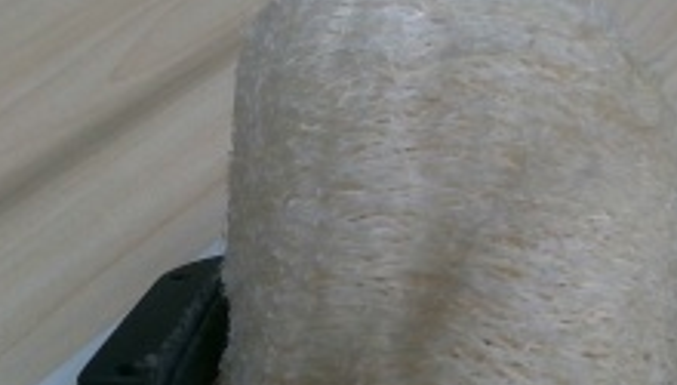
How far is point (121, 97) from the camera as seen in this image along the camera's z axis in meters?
0.199

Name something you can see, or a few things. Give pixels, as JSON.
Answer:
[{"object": "pale loofah sponge", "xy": [456, 309]}]

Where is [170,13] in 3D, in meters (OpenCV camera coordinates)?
(-0.052, -0.055, 0.217)

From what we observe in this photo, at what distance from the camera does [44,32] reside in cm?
21.3

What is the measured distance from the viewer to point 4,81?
203mm

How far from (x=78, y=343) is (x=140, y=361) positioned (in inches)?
4.04

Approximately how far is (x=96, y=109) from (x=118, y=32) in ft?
0.099

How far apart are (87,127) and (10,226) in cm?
3.5

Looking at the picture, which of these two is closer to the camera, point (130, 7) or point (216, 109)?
point (216, 109)

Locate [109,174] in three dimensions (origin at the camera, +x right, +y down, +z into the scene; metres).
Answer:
(-0.062, -0.005, 0.184)

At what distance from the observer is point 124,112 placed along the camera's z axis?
0.196 meters

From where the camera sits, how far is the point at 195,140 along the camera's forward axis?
0.191m

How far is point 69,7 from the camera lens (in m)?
0.219

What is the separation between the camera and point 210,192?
181 millimetres

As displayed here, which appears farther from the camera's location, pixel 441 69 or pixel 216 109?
pixel 216 109

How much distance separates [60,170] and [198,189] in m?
0.038

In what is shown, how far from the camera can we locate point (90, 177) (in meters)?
0.184

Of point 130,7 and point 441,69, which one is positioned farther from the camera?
point 130,7
